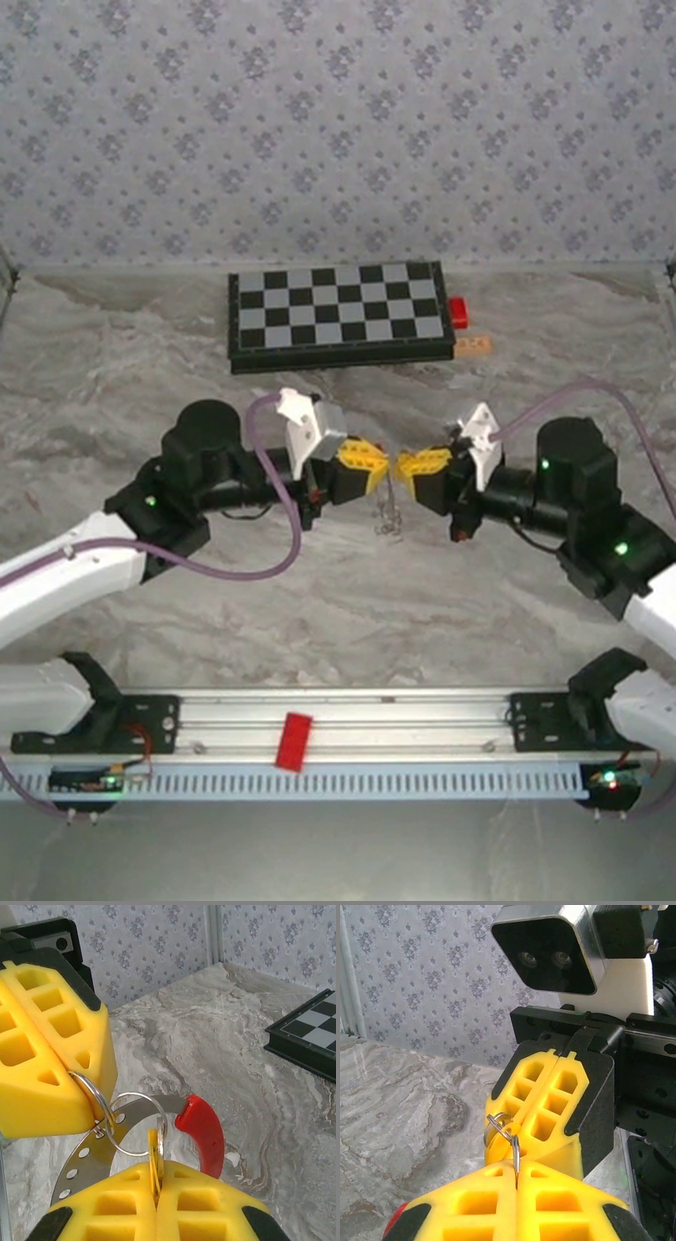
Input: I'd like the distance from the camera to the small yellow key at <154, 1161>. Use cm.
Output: 7.5
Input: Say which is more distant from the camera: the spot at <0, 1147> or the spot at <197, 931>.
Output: spot at <197, 931>
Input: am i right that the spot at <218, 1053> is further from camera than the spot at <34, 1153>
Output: Yes.
